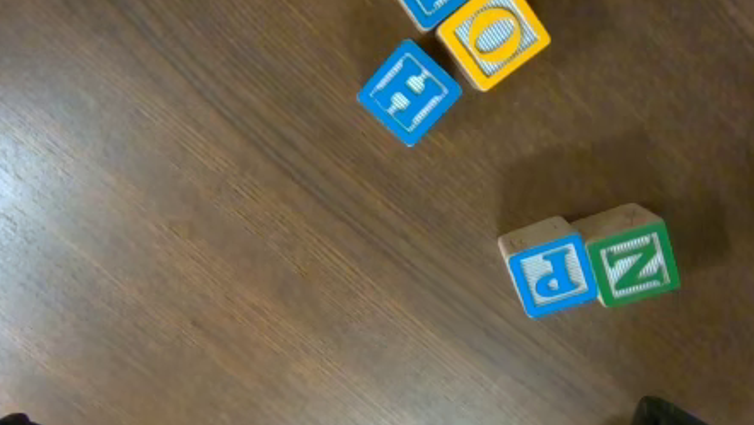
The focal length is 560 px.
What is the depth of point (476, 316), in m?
0.269
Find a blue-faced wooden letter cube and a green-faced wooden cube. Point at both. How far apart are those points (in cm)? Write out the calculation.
Blue-faced wooden letter cube: pixel (411, 91), depth ≈ 21.5 cm
Green-faced wooden cube: pixel (623, 234), depth ≈ 21.7 cm
Gap in the image plane ≈ 10.1 cm
Depth gap = 21.7 − 21.5 = 0.2 cm
Straight-line distance = √(gap in the image plane² + depth gap²) = √(10.1² + 0.2²) = 10.1 cm
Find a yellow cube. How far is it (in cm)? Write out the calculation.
Position in the image: (492, 33)
Opposite edges: (469, 2), (518, 67)
Span in the image = √((518 − 469)² + (67 − 2)²) = 81 px
Physical span ≈ 3.0 cm
Distance = focal length × physical span / span in the image = 560 × 3.0 / 81 = 20.7 cm
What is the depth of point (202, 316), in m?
0.295
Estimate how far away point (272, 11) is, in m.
0.243
